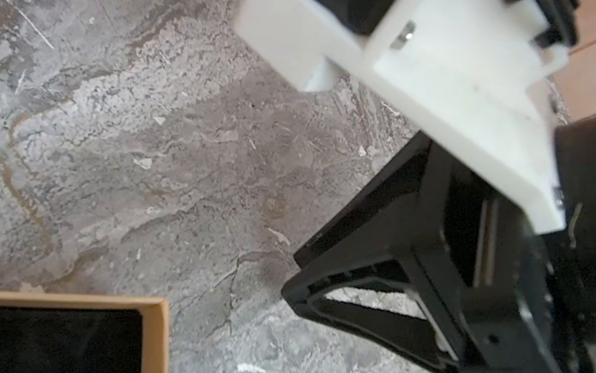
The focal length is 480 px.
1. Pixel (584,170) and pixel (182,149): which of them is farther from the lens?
Pixel (182,149).
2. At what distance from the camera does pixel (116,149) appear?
0.175 meters.
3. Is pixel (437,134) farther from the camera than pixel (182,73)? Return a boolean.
False
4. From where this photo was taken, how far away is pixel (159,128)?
0.189 meters.
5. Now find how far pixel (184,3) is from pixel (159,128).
0.060 meters.
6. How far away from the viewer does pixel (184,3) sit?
0.212 meters.
